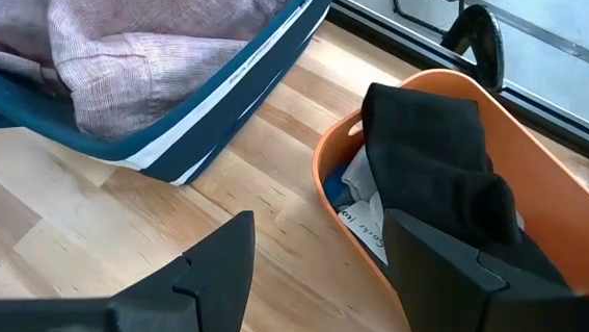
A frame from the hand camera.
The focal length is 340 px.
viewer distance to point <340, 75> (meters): 0.345
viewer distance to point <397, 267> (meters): 0.093
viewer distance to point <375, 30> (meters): 0.350
